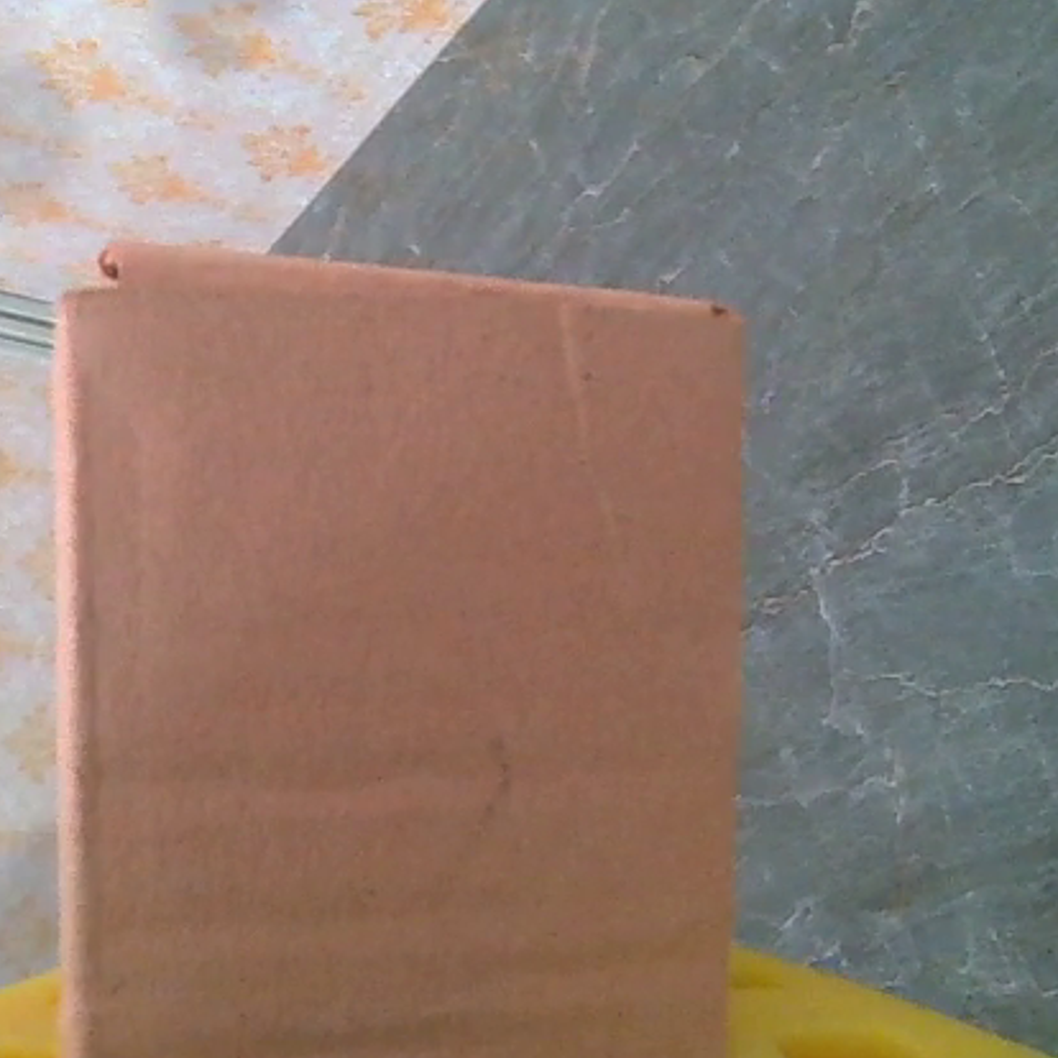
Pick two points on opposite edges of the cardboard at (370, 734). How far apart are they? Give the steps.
Physical size ≈ 4.2 cm
Edge pixels: (62, 734), (734, 734)
Size in pixels = 734 - 62 = 672 px
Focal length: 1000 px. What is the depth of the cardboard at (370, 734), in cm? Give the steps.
Distance from the camera = focal length · physical size / size in pixels = 1000 · 4.2 / 672 = 6.2 cm
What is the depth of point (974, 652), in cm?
24.6
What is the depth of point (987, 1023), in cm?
23.3
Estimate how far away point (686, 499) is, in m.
0.062
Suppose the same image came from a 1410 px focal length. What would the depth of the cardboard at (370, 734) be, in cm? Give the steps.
Distance from the camera = focal length · physical size / size in pixels = 1410 · 4.2 / 672 = 8.8 cm
